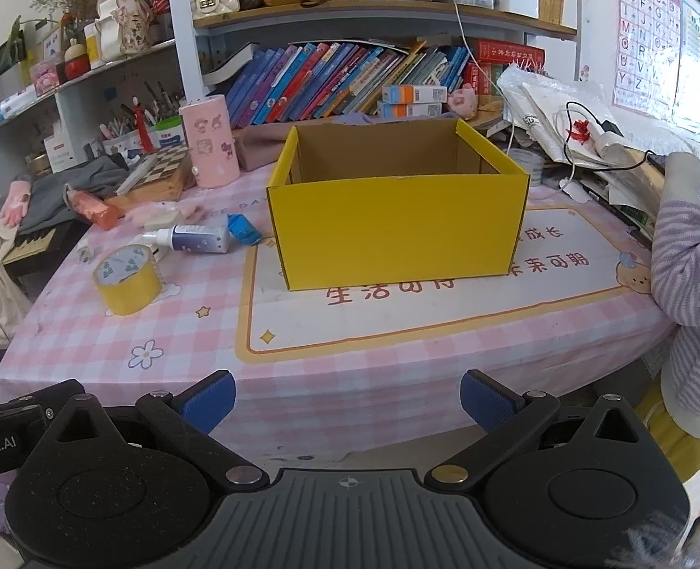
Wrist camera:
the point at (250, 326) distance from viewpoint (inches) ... 12.5
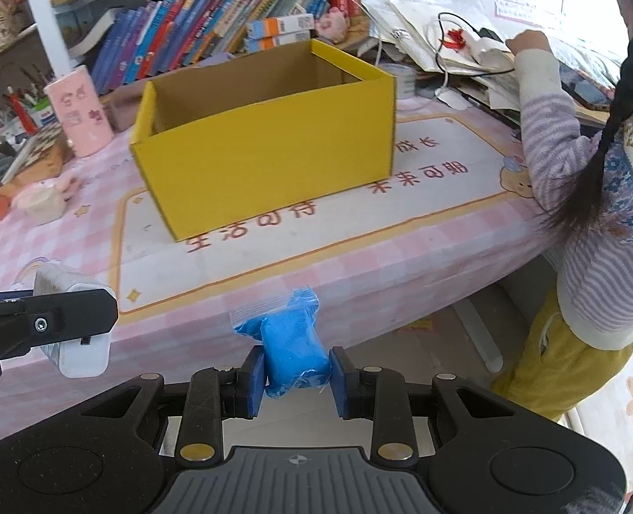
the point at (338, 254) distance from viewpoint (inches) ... 11.4
